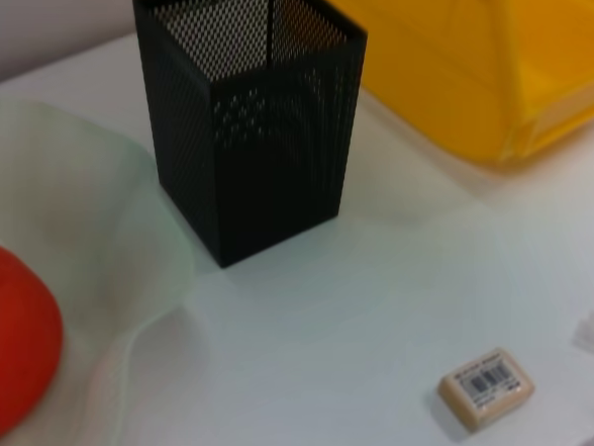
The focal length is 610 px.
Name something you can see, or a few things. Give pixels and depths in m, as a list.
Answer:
- eraser (485, 387): 0.260 m

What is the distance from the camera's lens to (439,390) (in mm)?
266

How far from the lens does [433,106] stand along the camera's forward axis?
352 mm

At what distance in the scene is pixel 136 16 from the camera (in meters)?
0.261

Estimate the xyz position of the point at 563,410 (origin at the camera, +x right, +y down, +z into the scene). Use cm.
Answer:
(11.5, 8.1, 27.1)

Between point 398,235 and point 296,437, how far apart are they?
12.6 cm

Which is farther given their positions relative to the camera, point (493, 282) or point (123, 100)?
point (123, 100)

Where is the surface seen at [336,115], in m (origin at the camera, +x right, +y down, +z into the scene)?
(0.018, -0.048, 0.274)

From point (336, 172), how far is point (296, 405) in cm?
11.3

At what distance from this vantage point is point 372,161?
371mm

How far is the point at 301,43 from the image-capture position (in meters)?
0.293

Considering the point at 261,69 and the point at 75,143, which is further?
the point at 75,143

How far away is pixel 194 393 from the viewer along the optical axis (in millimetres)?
264

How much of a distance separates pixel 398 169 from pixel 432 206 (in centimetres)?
3.4

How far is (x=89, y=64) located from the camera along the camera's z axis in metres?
0.414

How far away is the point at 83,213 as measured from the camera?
11.63 inches

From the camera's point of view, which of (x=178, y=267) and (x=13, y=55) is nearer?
(x=178, y=267)

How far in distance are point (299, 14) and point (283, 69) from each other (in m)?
0.061
